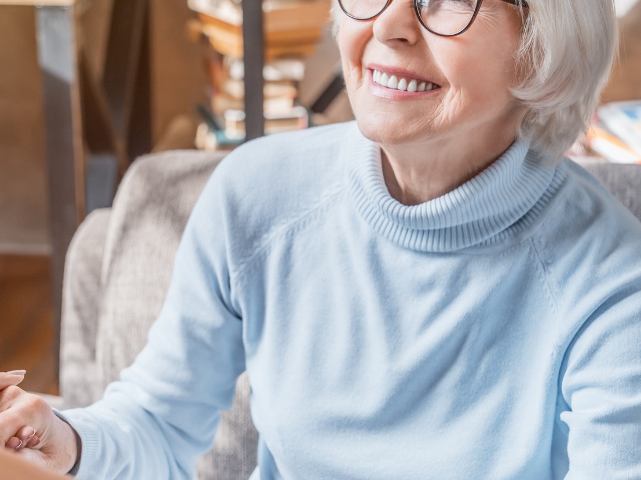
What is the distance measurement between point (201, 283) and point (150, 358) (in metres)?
0.10

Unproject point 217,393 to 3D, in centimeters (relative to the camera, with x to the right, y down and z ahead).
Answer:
(-11, 16, 116)

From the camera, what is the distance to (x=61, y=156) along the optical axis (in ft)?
6.93

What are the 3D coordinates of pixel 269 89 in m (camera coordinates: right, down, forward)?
(-0.11, -0.33, 2.39)

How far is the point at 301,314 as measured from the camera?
1093 millimetres

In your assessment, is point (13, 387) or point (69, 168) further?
point (69, 168)

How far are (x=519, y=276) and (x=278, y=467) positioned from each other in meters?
0.33

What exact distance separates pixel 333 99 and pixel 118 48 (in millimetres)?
531

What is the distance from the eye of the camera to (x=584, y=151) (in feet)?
6.88

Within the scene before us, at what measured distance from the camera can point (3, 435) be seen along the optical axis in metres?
0.92

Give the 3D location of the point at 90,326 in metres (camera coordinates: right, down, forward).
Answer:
(-0.29, 0.11, 1.40)

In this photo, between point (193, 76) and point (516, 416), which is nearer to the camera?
point (516, 416)

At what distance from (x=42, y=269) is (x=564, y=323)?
7.09ft

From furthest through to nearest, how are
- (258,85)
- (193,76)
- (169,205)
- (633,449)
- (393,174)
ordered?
1. (193,76)
2. (258,85)
3. (169,205)
4. (393,174)
5. (633,449)

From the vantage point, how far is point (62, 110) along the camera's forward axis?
2075 millimetres

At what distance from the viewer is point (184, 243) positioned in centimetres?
114

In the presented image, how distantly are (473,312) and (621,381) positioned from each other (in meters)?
0.15

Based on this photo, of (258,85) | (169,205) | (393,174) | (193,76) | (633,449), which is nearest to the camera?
(633,449)

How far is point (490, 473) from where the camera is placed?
1020 millimetres

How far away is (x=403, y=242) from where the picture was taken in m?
1.06

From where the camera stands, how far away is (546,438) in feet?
3.31

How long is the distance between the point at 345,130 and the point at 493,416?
34 centimetres

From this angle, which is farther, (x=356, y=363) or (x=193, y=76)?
(x=193, y=76)
